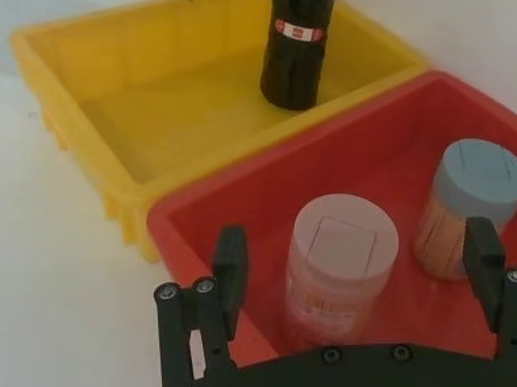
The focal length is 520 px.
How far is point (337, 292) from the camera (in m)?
0.223
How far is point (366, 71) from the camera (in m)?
0.414
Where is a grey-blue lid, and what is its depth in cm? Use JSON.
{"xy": [482, 179], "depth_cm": 27.1}
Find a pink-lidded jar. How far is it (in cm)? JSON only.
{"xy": [345, 245], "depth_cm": 22.8}
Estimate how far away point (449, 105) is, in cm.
36.4
